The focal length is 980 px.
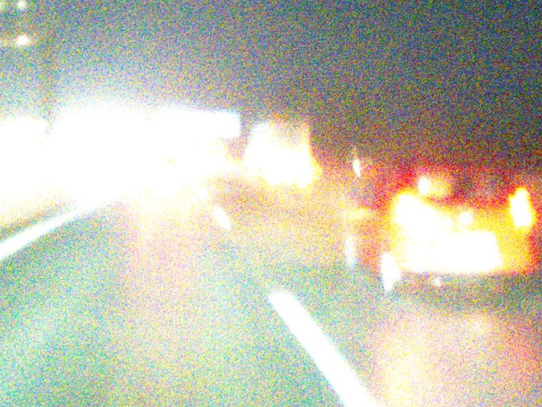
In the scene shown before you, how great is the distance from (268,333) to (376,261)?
3.72m

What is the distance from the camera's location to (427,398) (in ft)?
21.7

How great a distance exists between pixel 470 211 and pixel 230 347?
3.01m

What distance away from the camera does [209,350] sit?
26.1 feet

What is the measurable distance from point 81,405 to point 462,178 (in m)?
5.03

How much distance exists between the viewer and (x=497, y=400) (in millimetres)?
6552

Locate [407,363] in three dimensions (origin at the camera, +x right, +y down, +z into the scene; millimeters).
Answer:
(1024, 1149, 7588)

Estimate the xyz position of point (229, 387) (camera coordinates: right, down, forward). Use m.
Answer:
(-0.28, 1.17, 6.58)

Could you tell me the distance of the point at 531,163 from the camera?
10097 mm

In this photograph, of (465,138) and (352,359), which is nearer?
(352,359)

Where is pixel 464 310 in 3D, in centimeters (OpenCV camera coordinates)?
(189, 99, 987)

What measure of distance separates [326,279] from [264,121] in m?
51.2

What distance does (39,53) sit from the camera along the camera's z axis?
38.4m

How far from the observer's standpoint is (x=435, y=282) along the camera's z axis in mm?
9695

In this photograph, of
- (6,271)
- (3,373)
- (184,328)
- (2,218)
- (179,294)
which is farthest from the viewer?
(2,218)

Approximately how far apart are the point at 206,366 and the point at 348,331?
1.87 metres

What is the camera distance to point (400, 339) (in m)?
8.70

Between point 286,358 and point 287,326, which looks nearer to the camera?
point 286,358

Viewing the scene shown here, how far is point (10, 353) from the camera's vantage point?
758 centimetres

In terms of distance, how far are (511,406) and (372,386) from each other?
2.86 feet

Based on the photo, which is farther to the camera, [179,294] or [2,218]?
[2,218]

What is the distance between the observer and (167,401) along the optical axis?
631 cm

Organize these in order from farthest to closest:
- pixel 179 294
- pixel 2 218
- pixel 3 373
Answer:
pixel 2 218 → pixel 179 294 → pixel 3 373
